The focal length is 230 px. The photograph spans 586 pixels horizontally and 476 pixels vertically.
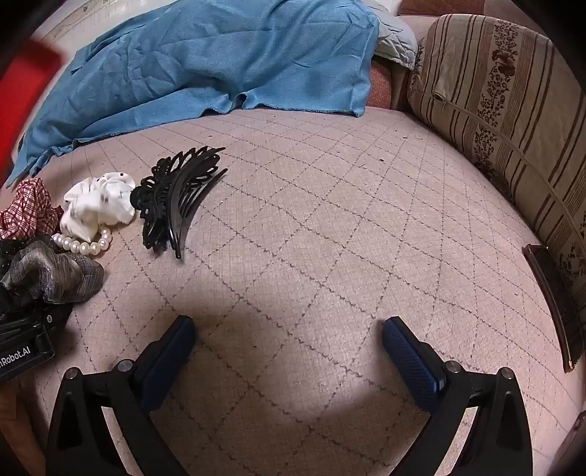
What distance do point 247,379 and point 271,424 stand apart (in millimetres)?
25

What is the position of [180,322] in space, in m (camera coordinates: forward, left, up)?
(0.092, 0.051, -0.032)

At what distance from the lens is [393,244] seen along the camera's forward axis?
14.5 centimetres

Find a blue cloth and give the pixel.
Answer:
(205, 62)

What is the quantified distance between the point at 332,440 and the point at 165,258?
0.467 ft

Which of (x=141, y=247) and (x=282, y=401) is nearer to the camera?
(x=282, y=401)

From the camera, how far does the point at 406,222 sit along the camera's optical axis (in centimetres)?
16.0

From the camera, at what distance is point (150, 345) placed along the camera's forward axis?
0.074 m

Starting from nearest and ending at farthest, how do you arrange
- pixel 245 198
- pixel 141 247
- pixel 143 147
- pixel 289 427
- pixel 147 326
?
1. pixel 289 427
2. pixel 147 326
3. pixel 141 247
4. pixel 245 198
5. pixel 143 147

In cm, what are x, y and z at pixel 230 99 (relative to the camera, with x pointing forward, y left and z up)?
(34.7, 11.4, 29.4)

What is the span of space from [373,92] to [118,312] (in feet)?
1.907

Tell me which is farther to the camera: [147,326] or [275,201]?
[275,201]

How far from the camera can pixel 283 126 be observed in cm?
27.1

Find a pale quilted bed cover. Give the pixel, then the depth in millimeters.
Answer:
[330,238], 147 millimeters

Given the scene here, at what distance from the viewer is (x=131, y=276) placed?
0.402ft

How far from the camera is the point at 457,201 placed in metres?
0.188

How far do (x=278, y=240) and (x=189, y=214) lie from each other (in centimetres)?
7.5

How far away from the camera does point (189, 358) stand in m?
0.095

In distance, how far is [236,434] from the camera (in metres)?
0.074
